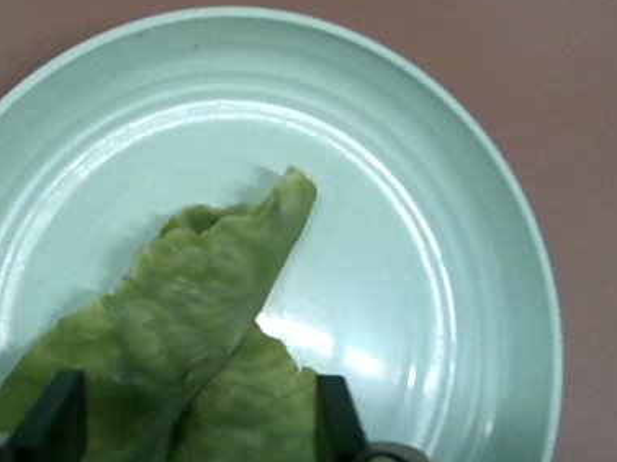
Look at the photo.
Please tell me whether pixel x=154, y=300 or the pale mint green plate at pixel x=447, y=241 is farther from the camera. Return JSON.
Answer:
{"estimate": "pale mint green plate at pixel x=447, y=241"}
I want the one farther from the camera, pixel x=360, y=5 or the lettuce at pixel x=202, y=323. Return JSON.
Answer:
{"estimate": "pixel x=360, y=5"}
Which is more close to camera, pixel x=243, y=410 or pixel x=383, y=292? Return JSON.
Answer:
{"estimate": "pixel x=243, y=410"}
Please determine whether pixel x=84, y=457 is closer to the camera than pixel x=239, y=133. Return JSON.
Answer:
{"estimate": true}
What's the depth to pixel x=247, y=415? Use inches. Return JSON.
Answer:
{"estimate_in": 7.0}
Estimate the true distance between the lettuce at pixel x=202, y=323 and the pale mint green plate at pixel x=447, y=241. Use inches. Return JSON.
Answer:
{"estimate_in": 3.7}
